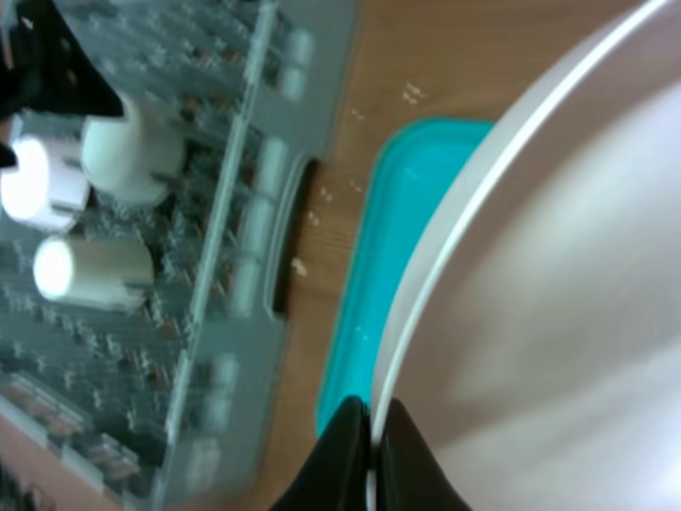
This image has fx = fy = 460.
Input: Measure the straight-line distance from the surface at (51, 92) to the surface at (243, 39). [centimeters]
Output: around 26.0 centimeters
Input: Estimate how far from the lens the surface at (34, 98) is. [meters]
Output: around 0.248 meters
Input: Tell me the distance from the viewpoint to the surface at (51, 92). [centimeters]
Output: around 25.4 centimeters
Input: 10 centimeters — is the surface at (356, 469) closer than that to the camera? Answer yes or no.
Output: yes
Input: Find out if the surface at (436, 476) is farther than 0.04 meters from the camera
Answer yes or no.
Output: yes
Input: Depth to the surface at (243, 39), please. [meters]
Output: around 0.471 meters
